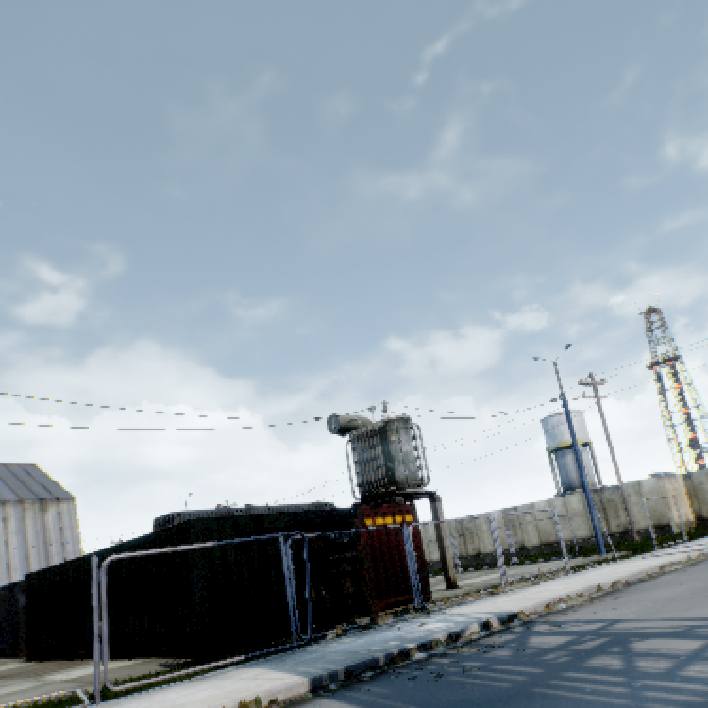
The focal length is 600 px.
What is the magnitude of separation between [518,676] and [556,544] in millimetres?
34848

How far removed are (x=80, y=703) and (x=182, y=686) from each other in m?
1.58

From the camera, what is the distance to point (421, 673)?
8.03 meters

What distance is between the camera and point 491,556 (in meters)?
41.8

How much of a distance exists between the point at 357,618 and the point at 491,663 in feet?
24.8

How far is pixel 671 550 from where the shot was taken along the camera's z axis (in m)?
22.9

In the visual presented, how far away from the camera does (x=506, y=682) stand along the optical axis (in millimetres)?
6664

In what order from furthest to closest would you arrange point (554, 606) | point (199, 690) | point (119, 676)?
point (554, 606), point (119, 676), point (199, 690)

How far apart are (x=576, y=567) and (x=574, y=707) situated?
60.9ft

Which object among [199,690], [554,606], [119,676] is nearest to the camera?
[199,690]

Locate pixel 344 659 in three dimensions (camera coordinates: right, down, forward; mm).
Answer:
(-144, 4869, 9050)

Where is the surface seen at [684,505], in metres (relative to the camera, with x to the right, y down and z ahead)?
(20.08, 9.45, 35.62)

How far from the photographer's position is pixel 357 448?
77.3 ft

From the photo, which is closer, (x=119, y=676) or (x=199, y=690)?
(x=199, y=690)

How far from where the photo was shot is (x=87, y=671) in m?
13.9

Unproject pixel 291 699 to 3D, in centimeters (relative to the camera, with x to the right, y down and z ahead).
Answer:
(-83, 469, 769)

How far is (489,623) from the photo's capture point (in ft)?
35.9

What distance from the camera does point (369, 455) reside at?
2230 cm

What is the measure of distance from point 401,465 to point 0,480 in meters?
49.1

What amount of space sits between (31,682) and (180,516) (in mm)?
20552

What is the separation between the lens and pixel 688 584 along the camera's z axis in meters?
13.0

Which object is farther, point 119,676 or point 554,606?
point 554,606
